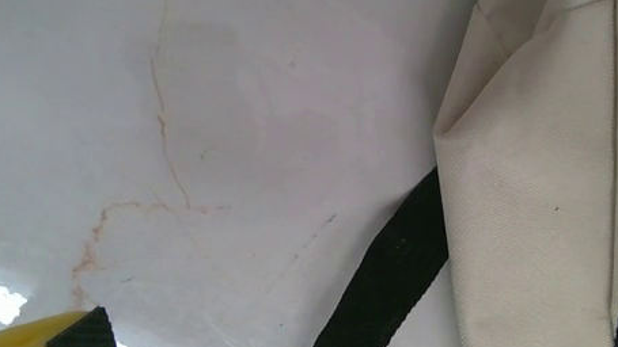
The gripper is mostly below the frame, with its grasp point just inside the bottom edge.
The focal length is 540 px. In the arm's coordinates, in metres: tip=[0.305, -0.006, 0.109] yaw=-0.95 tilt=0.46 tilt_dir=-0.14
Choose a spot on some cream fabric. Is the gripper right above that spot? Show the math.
Cream fabric: pixel (614, 111)
Where the gripper would land: (273, 212)
Error right in the image ~ 0.100 m
Error up in the image ~ 0.033 m
Image right, in the arm's axes = (cos(yaw), sin(yaw)) = (cos(-0.95), sin(-0.95)) = (0.582, -0.813)
Image up, in the arm's axes = (-sin(yaw), cos(yaw)) = (0.813, 0.582)
Move = error right * image right + error up * image up = 0.100 * (0.582, -0.813) + 0.033 * (0.813, 0.582) = (0.085, -0.062) m
New position = tip + move = (0.305, -0.006) + (0.085, -0.062) = (0.390, -0.068) m
Length of the move = sqrt(0.085**2 + (-0.062)**2) = 0.105 m
Lined up (within 0.02 m)? 0.105 >= 0.02, so no
